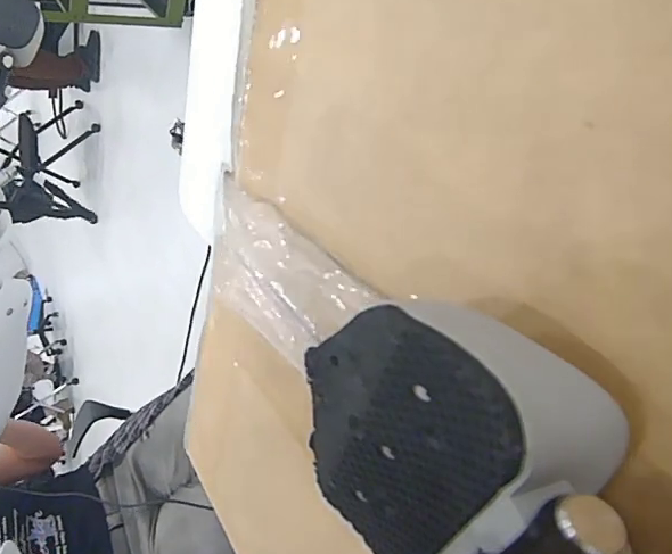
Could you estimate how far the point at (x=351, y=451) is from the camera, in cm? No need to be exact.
10 centimeters.

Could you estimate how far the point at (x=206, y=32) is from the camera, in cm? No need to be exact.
49 centimeters.

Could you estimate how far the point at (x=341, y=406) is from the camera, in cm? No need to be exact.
10 centimeters.

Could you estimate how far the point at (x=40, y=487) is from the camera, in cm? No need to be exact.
91 centimeters.

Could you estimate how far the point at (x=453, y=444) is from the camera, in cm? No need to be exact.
8 centimeters.

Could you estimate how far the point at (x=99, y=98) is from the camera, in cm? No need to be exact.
274 centimeters.

